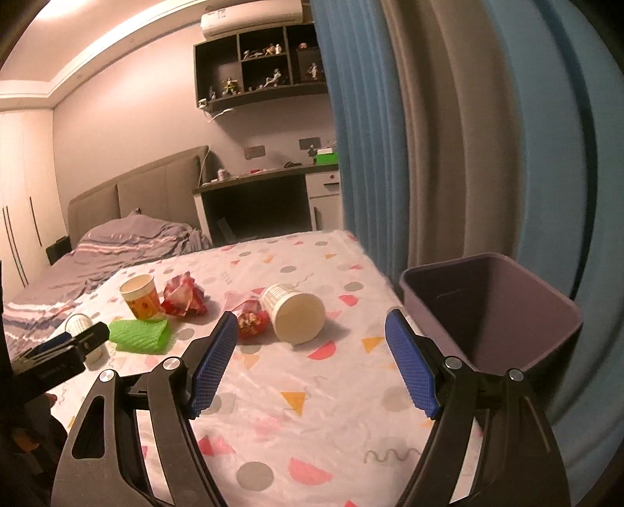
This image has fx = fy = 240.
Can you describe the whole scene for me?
A gripper with blue pads reaches toward a table covered in a white cloth with colourful shapes, where cups, crumpled red wrappers and a green cloth are scattered. An open bin stands to the right in front of blue and beige curtains. Behind the table are a bed with a padded headboard, a desk and a dark wall shelf holding figurines.
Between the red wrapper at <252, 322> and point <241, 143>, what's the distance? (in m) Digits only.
1.880
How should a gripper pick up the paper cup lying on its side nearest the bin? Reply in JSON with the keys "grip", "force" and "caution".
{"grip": "close the jaws across the sides of the cup", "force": "light", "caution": "the cup could crush or roll if squeezed or pushed too hard"}
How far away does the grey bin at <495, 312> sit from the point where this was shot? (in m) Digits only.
0.353
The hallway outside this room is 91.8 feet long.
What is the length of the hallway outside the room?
91.8 feet
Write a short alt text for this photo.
A robot gripper faces a table with a patterned cover holding paper cups, crumpled wrappers and a green cloth in a bedroom.
